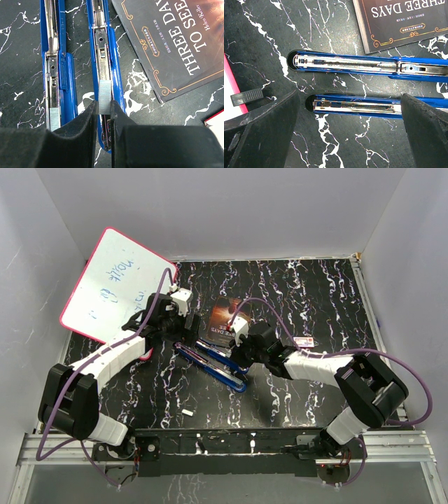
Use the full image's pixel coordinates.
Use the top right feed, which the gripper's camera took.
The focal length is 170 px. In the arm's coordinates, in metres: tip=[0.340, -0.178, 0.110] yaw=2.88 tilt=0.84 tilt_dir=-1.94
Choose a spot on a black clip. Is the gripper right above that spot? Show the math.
Black clip: at (247, 96)
Going straight down, the gripper lands at: (341, 84)
Gap right in the image ≈ -0.109 m
Gap up in the image ≈ -0.008 m
Image right, in the arm's axes = (cos(yaw), sin(yaw)) = (cos(2.88), sin(2.88)) = (-0.966, 0.259)
Image up, in the arm's axes = (-sin(yaw), cos(yaw)) = (-0.259, -0.966)
Move = gap right · image right + gap up · image up = -0.109 · (-0.966, 0.259) + (-0.008) · (-0.259, -0.966) = (0.107, -0.021) m
Goal = tip + move = (0.340, -0.178) + (0.107, -0.021) = (0.447, -0.199) m
Length of the move = √(0.107² + (-0.021)²) = 0.109 m
Lined up (within 0.02 m)? 0.109 ≥ 0.02, so no
